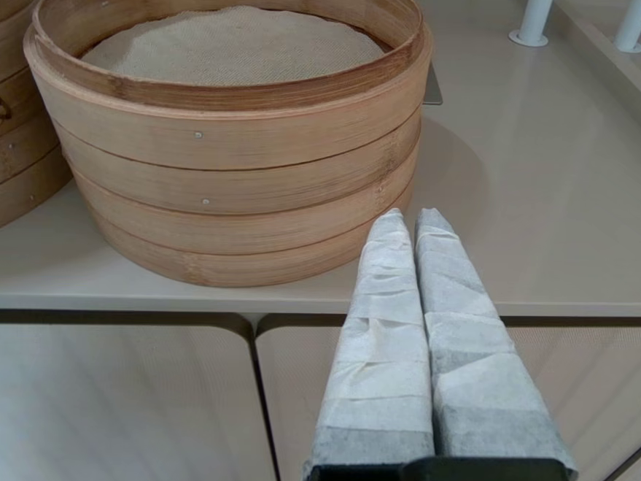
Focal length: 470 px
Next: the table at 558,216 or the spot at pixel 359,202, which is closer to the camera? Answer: The spot at pixel 359,202.
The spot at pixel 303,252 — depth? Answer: 31.7 centimetres.
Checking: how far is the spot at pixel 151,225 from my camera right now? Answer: 31.6 centimetres.
